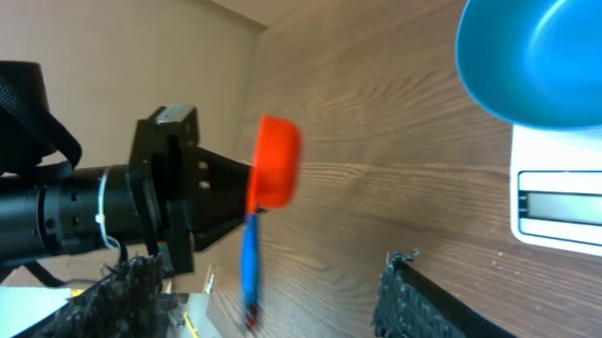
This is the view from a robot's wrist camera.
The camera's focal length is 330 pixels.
The orange scoop located at x=274, y=171 sits, compared with the blue bowl located at x=528, y=53, to the left in the photo.
The white scale located at x=555, y=174 is placed, relative to the orange scoop located at x=274, y=171, to the right in this shot.
The vertical direction in the picture that takes the blue bowl located at x=528, y=53 to the orange scoop located at x=274, y=171 is down.
